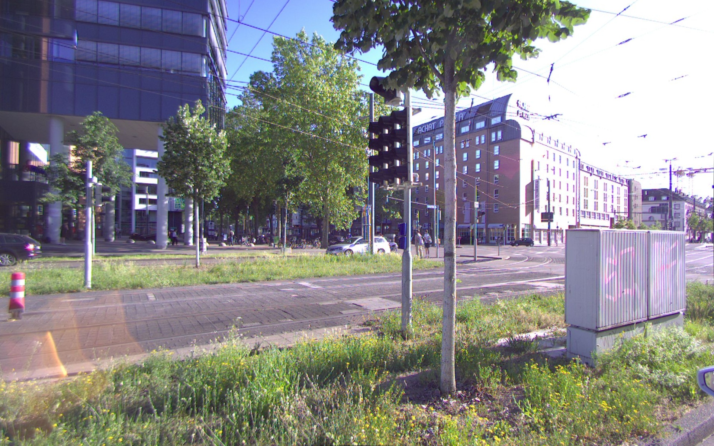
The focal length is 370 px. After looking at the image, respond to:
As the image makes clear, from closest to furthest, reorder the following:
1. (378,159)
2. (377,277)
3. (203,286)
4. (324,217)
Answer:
(378,159) → (203,286) → (377,277) → (324,217)

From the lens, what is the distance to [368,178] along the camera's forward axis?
5964mm

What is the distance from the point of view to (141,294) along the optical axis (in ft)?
30.2

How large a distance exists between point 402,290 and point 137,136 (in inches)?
1356

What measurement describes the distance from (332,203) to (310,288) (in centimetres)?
2645

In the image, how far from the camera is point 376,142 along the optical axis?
5.89 metres

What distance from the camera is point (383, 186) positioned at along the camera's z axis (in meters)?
6.06

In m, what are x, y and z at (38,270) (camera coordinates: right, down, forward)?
(-10.08, 1.36, 11.49)

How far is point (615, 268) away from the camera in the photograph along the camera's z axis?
4.22 m

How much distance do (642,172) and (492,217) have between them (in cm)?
4835

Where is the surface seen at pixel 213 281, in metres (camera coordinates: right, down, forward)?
(-4.53, 1.66, 11.34)

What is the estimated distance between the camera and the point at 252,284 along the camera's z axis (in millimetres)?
10928

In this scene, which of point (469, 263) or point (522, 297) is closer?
point (522, 297)

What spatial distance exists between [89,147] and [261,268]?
14362 millimetres

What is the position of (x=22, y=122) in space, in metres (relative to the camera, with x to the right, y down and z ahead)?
(-28.01, -8.27, 30.36)

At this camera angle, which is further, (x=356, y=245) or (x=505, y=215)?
(x=505, y=215)

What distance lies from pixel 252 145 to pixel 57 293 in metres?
27.3

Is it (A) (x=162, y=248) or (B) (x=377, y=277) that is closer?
(B) (x=377, y=277)

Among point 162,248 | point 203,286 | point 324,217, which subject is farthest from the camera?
point 324,217

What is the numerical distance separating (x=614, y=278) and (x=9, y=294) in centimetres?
954

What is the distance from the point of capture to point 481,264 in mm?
18889

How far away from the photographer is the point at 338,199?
37.6 m

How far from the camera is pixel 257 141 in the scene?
100ft
